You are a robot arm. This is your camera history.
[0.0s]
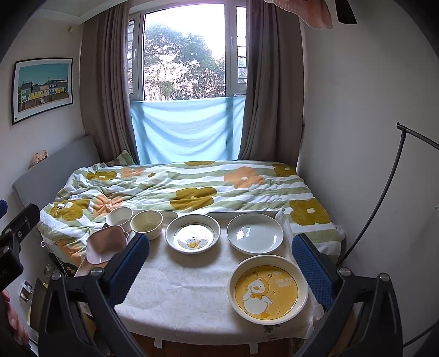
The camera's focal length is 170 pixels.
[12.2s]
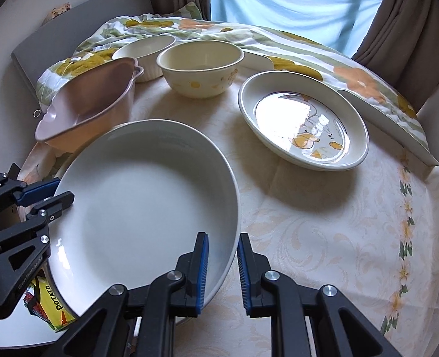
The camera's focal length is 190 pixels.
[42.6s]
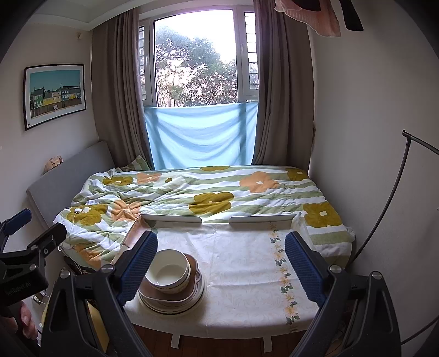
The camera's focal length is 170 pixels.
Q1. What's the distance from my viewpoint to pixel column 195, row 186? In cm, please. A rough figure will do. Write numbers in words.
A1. one hundred twenty-eight centimetres

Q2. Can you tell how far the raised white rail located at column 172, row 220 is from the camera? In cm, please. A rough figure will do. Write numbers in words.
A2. sixty-four centimetres

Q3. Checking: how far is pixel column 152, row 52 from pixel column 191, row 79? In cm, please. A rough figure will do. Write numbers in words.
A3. fifty-seven centimetres

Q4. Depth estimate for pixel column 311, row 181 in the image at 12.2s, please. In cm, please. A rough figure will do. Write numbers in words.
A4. eighteen centimetres

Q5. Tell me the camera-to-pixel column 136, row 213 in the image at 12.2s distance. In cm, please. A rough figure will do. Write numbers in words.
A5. fifteen centimetres

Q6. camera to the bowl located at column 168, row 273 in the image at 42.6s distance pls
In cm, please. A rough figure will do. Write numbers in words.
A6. thirty-eight centimetres

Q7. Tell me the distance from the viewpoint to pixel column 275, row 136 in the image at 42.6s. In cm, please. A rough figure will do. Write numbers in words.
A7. one hundred forty-seven centimetres

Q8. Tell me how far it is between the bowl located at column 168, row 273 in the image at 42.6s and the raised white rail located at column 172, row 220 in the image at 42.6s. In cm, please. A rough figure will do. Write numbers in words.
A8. twenty-eight centimetres

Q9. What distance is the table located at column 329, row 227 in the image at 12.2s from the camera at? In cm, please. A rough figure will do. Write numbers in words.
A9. sixteen centimetres

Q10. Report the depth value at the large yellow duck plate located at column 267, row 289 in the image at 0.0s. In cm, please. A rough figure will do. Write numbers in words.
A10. thirty-four centimetres

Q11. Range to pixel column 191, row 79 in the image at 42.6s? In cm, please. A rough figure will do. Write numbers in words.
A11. one hundred forty-three centimetres

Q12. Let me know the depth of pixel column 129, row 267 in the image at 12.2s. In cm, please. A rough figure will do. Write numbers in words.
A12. thirteen centimetres

